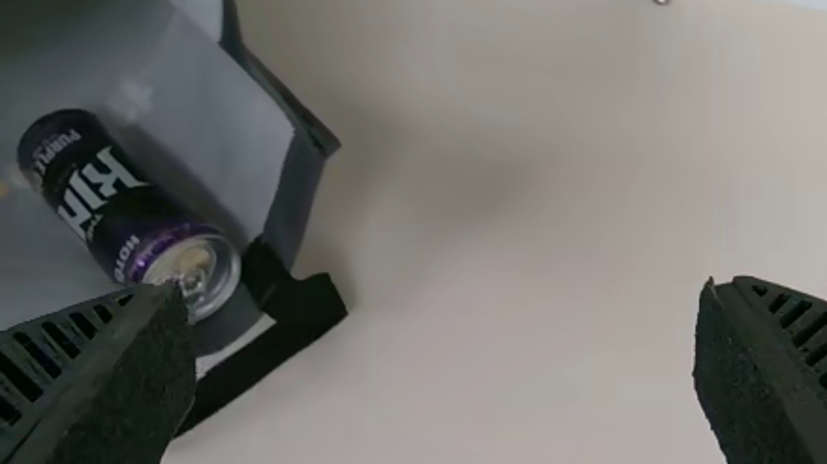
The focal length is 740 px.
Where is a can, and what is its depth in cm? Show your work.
Location: (143, 235)
Edges: (93, 252), (155, 184)
Size in the image = sqrt((155 - 93)^2 + (252 - 184)^2) = 92 px
Real size: about 4.5 cm
Depth = focal length * real size / size in the image = 740 * 4.5 / 92 = 36.2 cm
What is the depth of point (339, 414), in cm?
42.6
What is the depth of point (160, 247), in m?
0.352
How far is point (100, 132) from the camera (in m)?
0.417
